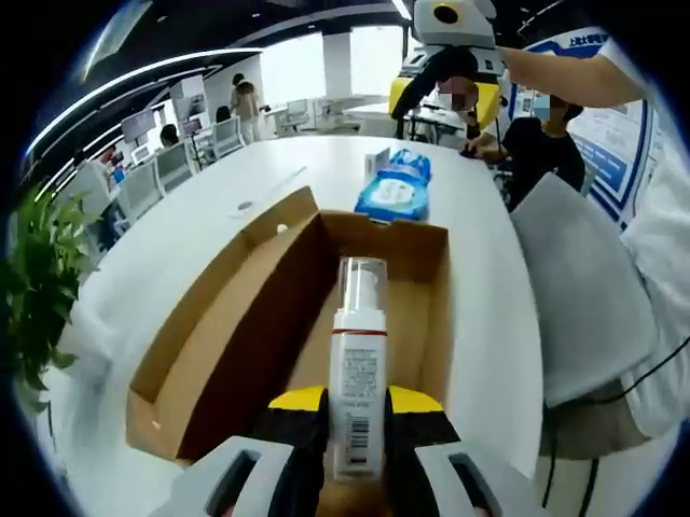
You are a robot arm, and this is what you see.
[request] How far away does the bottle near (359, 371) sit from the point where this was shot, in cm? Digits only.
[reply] 9.7
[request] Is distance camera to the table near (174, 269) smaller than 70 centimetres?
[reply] yep
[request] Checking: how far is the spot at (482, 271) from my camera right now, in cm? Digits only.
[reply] 31.6
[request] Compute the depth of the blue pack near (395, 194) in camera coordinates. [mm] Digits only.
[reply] 398
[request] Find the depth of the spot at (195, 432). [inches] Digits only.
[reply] 4.2
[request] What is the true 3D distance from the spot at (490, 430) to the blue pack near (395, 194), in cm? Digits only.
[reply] 39.6
